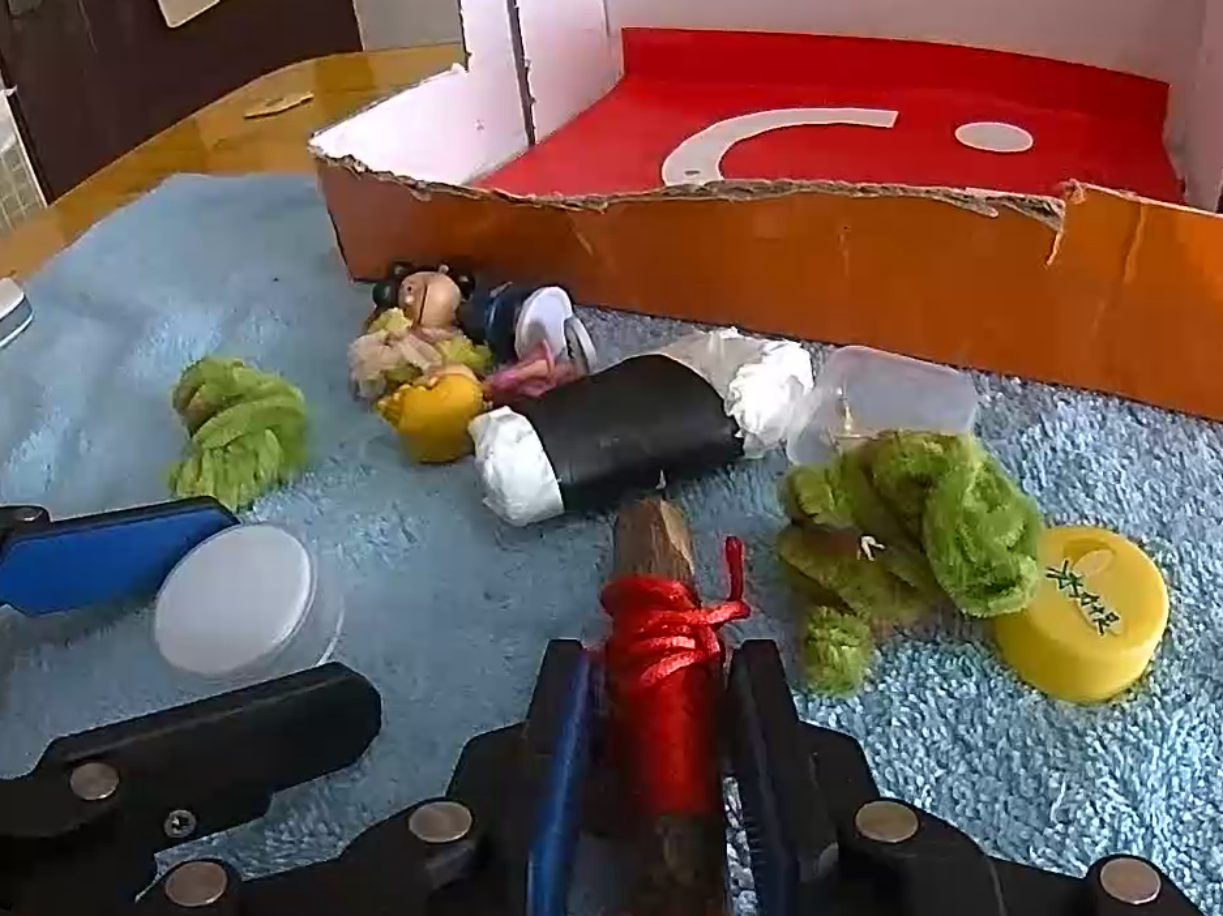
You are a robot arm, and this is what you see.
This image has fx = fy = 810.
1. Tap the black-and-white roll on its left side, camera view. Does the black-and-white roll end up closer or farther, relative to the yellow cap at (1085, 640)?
closer
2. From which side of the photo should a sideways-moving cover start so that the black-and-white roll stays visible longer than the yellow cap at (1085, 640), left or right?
right
